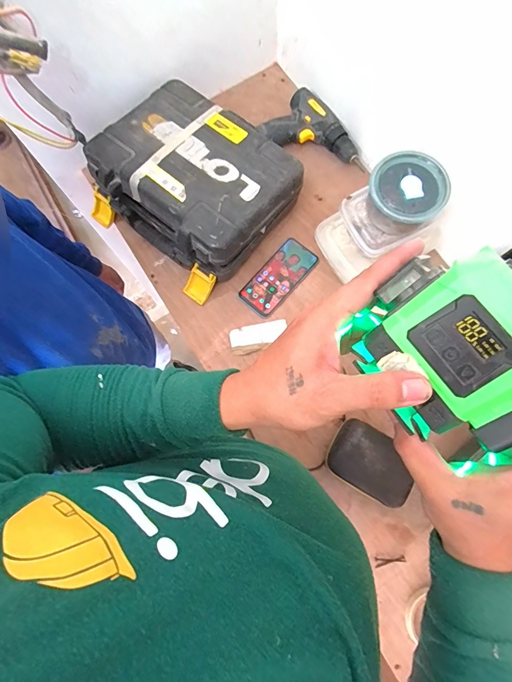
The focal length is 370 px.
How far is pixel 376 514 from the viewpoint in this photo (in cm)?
61.8

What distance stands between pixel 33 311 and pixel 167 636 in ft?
1.232

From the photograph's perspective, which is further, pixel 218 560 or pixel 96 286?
pixel 96 286

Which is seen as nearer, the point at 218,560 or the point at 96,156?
the point at 218,560

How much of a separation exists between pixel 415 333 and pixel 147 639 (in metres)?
0.210

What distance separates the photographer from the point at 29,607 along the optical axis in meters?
0.153

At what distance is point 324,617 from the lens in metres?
0.260

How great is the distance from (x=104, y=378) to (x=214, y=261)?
0.348 meters

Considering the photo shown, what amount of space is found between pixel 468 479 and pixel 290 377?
0.423 feet

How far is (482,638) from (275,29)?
975mm

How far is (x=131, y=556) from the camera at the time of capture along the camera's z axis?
0.194 meters

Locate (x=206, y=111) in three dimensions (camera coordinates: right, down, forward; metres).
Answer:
(-0.089, -0.414, 0.672)

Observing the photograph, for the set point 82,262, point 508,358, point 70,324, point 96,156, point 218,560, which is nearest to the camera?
point 508,358

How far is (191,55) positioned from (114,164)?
26.9cm

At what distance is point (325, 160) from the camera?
2.512 feet

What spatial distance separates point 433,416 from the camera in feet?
0.756

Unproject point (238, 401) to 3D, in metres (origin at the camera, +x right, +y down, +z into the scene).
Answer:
(-0.013, 0.044, 0.272)

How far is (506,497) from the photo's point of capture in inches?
8.82

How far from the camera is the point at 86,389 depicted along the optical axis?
324 mm

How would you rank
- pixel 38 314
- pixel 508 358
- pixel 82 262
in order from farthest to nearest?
pixel 82 262, pixel 38 314, pixel 508 358

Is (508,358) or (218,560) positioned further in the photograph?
(218,560)

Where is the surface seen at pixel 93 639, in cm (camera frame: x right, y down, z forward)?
(-6.8, 12.5, 15.6)

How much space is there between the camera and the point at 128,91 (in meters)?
0.677
